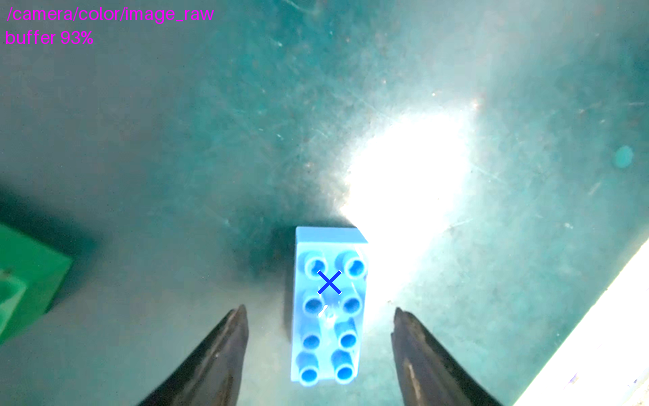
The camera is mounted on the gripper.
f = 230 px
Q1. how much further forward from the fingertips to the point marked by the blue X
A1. 7 mm

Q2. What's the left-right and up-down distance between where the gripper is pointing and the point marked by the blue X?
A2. right 3 mm, up 16 mm

